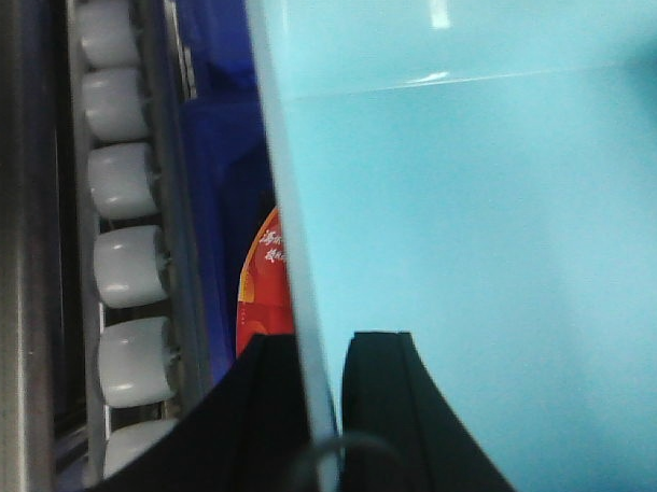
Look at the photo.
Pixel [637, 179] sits 0.23 m from the camera.
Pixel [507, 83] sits 0.24 m from the camera.
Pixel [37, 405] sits 0.22 m from the camera.
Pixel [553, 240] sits 0.22 m from the camera.
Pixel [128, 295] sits 0.24 m from the camera.
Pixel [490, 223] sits 0.22 m from the camera.
